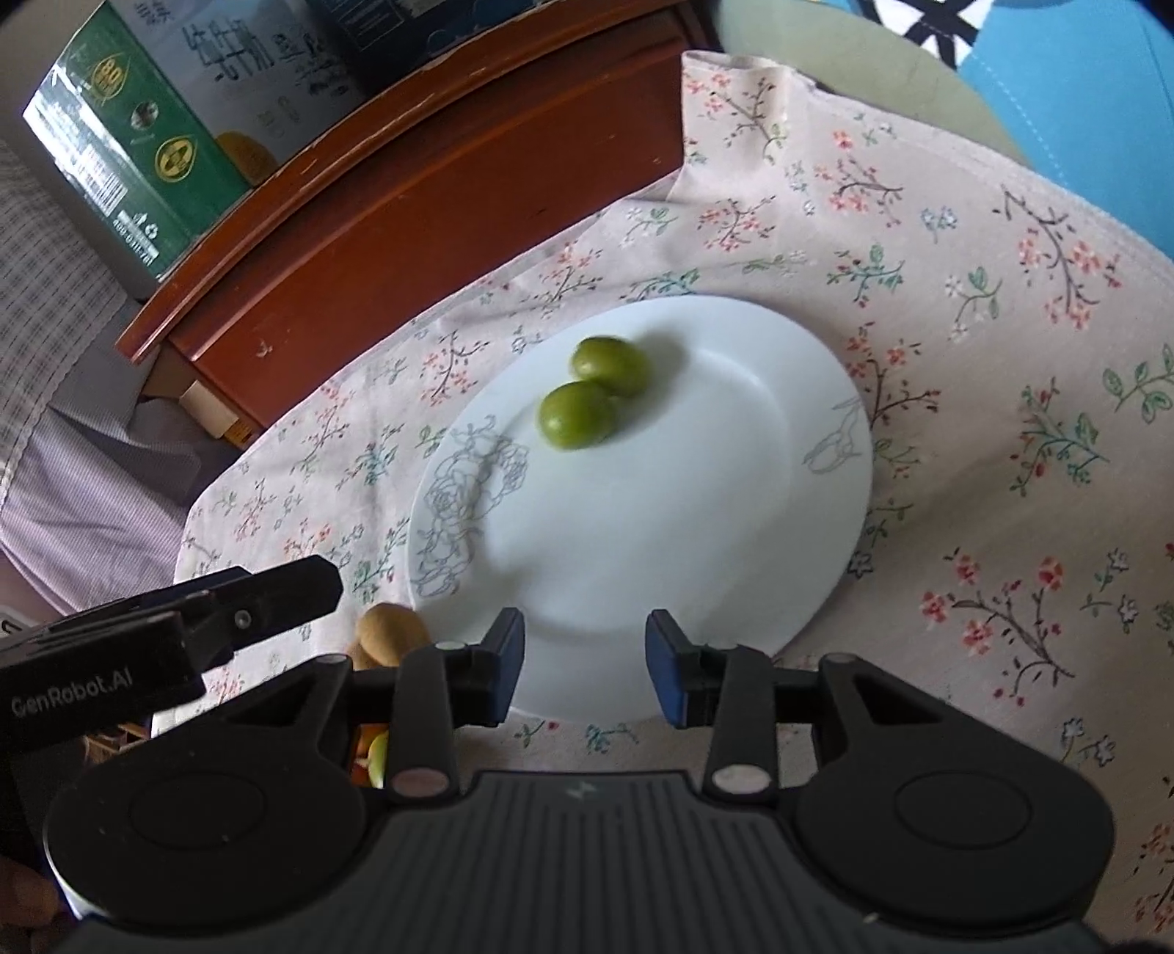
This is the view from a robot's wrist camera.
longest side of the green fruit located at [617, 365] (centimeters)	3.7
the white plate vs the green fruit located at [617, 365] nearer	white plate
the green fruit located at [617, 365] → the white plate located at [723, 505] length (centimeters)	8.2
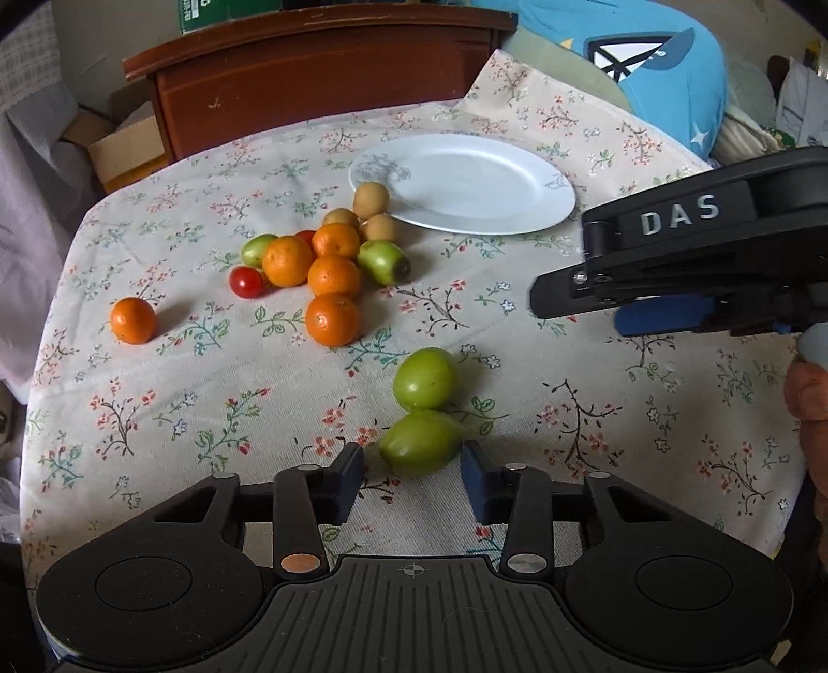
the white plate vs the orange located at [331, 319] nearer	orange
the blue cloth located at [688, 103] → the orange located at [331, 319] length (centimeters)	38.3
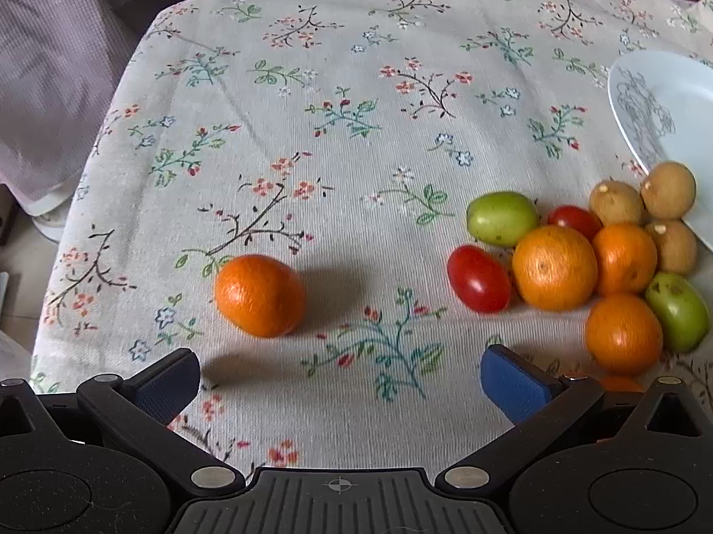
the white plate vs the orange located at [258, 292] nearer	orange
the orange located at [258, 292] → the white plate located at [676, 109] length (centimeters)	28.8
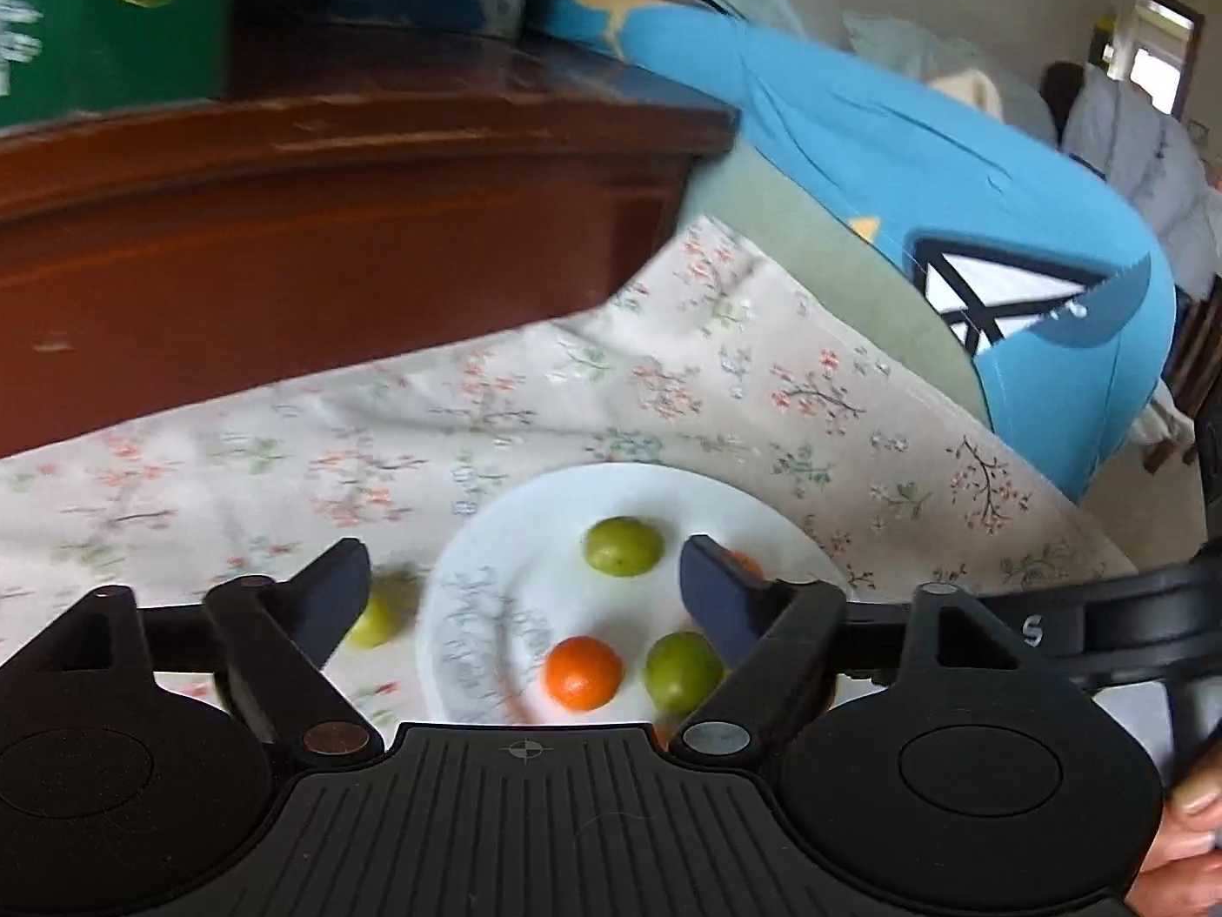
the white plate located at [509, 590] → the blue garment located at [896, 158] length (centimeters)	30.0
